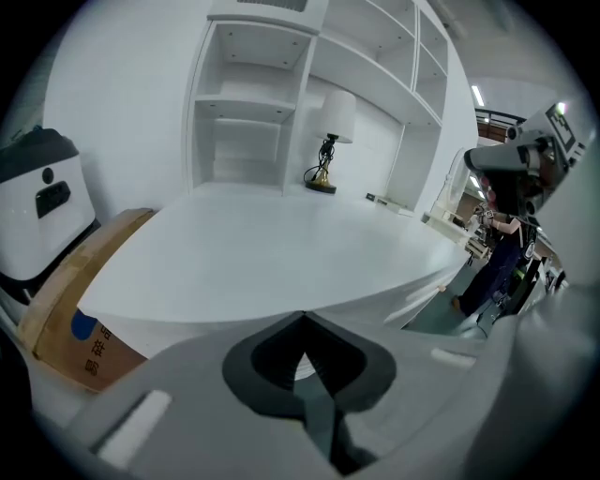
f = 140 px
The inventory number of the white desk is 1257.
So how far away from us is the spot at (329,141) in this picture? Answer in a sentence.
The camera is separated from the spot at (329,141) by 46.0 centimeters.
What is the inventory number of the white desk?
The white desk's inventory number is 1257.
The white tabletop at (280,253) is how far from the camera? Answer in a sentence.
The depth at the white tabletop at (280,253) is 17.9 centimeters.
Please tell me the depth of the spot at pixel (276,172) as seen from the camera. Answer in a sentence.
From the viewpoint of this photo, the spot at pixel (276,172) is 53.2 centimeters away.
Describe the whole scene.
A white desk with built-in shelves stands against a white wall, with a lamp near the back of the desktop. A cardboard box and a white and black machine are on the left, while robotic equipment and a person can be seen on the right. A dark gripper is in the foreground.
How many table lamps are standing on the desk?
There is one table lamp on the desk.
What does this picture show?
It shows a wide-angle view of a white desk with mostly empty shelves and a lamp, seen from behind a dark gripper.
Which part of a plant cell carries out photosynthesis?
Photosynthesis takes place in the chloroplasts.
